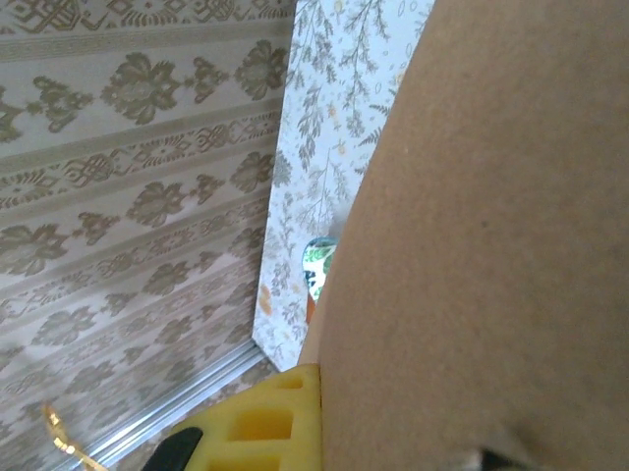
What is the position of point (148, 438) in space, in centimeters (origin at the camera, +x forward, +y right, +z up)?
(72.4, -32.1, -38.7)

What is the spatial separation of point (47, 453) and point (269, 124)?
0.627 meters

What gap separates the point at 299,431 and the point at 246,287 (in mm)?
675

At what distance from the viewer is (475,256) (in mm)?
49

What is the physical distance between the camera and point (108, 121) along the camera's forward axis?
34.8cm

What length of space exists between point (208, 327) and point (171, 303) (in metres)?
0.144

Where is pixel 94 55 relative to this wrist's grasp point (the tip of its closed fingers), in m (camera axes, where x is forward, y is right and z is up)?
(0.214, -0.181, 0.181)

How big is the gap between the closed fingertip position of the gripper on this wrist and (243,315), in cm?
72.2

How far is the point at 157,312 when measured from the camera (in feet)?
1.903

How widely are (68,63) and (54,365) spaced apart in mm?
393

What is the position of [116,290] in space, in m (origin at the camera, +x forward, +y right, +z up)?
(0.491, -0.259, -0.072)

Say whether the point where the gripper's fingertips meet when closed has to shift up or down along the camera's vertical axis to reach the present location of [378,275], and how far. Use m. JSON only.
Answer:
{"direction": "up", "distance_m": 0.028}

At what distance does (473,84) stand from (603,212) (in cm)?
2.7

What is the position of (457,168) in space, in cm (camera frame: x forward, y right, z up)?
(5.5, 2.0, 1.0)

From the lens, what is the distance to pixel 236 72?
16.05 inches

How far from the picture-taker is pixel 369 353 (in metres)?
0.066

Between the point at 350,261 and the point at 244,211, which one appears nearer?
the point at 350,261

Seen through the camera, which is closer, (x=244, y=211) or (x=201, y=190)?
(x=201, y=190)

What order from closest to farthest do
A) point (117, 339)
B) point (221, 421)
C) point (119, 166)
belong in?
point (221, 421), point (119, 166), point (117, 339)

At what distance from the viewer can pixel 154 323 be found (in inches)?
23.31

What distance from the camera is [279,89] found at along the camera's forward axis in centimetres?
46.5

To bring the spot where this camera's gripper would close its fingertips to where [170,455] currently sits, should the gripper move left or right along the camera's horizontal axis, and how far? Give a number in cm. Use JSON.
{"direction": "left", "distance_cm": 2.3}

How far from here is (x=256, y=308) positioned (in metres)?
0.757

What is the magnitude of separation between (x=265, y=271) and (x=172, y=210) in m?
0.230

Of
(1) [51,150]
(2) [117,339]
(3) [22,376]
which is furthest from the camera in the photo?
(2) [117,339]

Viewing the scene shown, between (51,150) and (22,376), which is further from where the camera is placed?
(22,376)

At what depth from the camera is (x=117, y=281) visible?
18.95 inches
